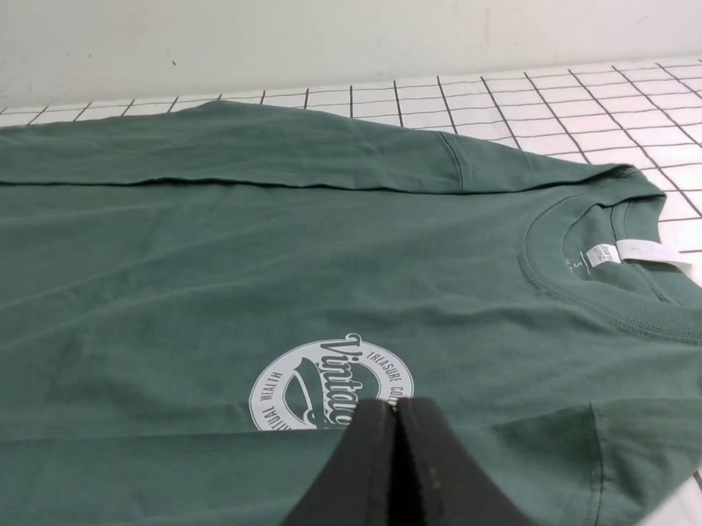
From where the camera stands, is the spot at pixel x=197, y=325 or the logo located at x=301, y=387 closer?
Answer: the logo located at x=301, y=387
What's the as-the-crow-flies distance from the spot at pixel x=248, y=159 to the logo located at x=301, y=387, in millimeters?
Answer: about 294 mm
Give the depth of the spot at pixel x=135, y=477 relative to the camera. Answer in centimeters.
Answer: about 29.3 cm
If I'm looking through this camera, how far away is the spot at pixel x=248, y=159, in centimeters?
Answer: about 57.2 cm
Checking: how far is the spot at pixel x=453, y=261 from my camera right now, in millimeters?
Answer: about 395 mm
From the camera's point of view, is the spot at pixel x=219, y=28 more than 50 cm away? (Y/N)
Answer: Y
